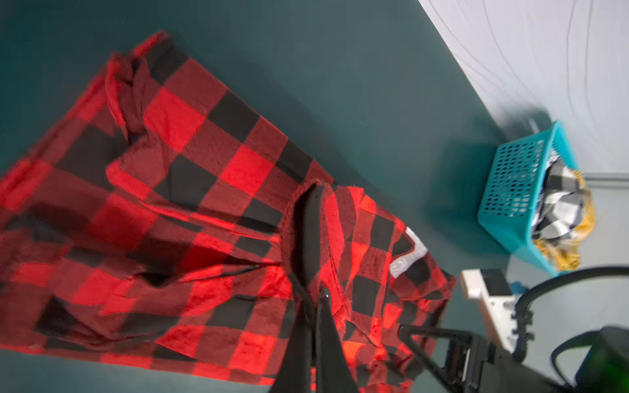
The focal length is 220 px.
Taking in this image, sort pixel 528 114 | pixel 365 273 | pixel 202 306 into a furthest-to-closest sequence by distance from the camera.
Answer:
pixel 528 114 > pixel 365 273 > pixel 202 306

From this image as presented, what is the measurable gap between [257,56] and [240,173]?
0.12 metres

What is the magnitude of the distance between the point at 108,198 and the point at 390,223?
318 millimetres

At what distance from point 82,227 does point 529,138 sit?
0.74 m

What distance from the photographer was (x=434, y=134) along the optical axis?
1.352 ft

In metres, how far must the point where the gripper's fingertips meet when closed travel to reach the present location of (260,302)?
0.18

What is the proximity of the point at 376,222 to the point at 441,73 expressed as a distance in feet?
1.01

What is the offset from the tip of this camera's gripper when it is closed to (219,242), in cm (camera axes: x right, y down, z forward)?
(-9.8, -0.2, 14.1)

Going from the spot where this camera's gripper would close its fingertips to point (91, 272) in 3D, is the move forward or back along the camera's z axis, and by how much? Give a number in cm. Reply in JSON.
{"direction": "forward", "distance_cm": 6.4}

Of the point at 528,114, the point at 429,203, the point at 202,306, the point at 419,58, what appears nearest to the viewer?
the point at 202,306

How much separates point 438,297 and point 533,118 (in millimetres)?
452

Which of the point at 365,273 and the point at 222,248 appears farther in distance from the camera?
the point at 365,273

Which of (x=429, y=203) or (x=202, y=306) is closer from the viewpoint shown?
(x=202, y=306)

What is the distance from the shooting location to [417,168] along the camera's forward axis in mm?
394

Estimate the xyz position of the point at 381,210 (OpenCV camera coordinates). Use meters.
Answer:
(0.097, 0.023, 0.310)

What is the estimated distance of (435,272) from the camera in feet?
1.23

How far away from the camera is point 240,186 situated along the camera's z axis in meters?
0.24

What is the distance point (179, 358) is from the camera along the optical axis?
217 mm

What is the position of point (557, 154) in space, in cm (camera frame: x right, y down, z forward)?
(56.7, -8.3, 50.7)

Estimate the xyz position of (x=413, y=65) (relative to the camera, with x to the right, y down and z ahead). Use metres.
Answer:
(0.172, -0.201, 0.371)

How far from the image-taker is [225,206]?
0.23 m

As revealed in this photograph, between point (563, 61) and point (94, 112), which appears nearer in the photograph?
point (94, 112)

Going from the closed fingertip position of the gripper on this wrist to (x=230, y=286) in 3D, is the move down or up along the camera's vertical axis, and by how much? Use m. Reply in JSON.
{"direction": "down", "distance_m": 0.042}

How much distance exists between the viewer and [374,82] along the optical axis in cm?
33.1

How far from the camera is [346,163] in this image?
0.31 meters

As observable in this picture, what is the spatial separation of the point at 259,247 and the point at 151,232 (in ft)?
0.34

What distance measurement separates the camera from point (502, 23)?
14.21 inches
